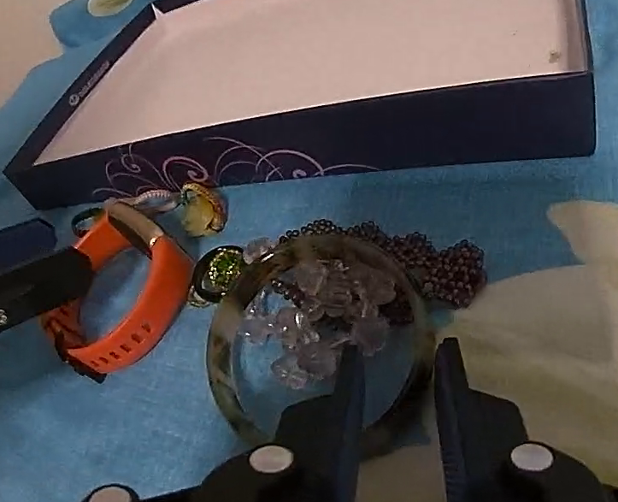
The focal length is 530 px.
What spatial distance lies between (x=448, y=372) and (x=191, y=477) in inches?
3.27

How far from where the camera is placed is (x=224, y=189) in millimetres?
213

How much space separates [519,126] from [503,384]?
0.077 meters

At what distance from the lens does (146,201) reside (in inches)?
8.29

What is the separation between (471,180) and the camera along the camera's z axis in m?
0.160

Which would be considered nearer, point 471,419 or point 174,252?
point 471,419

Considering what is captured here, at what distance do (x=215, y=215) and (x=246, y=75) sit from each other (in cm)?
10.8

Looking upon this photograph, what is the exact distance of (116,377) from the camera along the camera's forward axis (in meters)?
0.175

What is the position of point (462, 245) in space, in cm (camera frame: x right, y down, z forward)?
(4.3, -0.1, 14.1)

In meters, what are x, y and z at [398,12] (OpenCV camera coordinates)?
(0.043, -0.123, 0.249)

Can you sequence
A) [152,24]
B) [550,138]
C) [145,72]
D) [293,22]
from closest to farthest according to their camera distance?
1. [550,138]
2. [293,22]
3. [145,72]
4. [152,24]

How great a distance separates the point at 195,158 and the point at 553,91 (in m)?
0.135

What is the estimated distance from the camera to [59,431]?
0.171 metres

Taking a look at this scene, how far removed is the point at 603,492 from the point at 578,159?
11.5 cm

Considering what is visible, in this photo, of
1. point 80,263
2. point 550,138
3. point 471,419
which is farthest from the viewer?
point 80,263

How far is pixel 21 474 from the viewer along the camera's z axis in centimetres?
16.6

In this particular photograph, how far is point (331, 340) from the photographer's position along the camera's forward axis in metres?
0.138

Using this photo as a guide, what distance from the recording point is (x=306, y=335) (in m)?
0.142

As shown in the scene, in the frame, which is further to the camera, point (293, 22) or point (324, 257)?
point (293, 22)

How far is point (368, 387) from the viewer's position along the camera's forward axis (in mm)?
132

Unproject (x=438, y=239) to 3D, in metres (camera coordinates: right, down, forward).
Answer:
(0.038, -0.003, 0.152)

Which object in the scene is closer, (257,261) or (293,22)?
(257,261)

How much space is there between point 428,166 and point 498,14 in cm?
10.5
